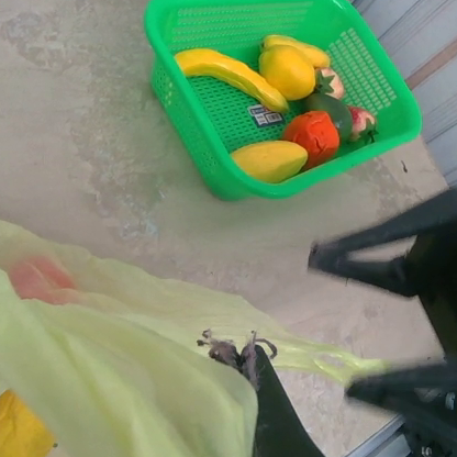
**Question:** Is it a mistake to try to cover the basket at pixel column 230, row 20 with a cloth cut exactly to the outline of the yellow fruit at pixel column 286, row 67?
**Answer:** yes

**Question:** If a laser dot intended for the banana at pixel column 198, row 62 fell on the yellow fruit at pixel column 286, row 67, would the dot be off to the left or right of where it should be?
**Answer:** right

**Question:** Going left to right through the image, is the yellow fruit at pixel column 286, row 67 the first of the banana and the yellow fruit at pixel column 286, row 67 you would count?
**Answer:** no

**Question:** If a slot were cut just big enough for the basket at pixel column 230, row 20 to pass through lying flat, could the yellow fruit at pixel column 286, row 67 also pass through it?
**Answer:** yes

